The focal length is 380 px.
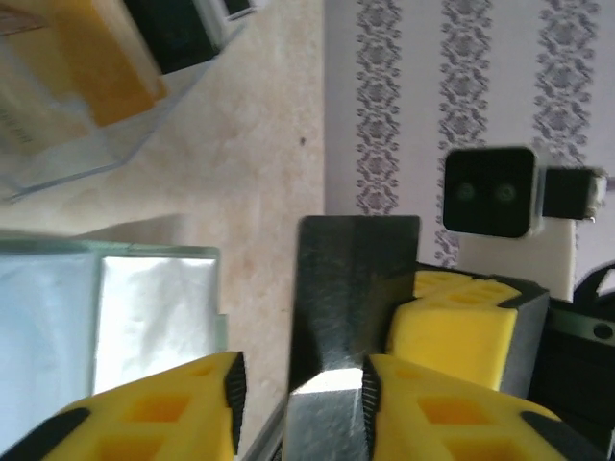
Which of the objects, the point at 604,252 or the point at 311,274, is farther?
the point at 604,252

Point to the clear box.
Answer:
(86, 86)

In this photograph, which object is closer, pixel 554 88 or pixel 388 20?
pixel 554 88

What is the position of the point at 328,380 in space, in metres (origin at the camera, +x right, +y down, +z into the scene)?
(0.007, 0.040, 0.102)

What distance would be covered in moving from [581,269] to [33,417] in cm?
65.0

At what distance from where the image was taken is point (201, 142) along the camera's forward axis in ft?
0.861

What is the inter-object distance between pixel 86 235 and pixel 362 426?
0.478 feet

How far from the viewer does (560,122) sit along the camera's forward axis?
21.76 inches

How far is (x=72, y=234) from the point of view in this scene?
0.168 meters

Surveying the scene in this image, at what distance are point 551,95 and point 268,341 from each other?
53.7cm

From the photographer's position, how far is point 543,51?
54.8 cm

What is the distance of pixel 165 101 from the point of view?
0.461ft

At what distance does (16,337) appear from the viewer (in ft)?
0.462

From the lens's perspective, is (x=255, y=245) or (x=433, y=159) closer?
(x=255, y=245)

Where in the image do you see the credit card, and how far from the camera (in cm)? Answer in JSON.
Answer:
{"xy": [350, 288], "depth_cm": 10.1}

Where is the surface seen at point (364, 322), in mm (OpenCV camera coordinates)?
(18, 25, 106)

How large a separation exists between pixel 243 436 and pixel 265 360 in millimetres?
72

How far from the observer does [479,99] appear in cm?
58.3

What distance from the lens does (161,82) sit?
0.451ft
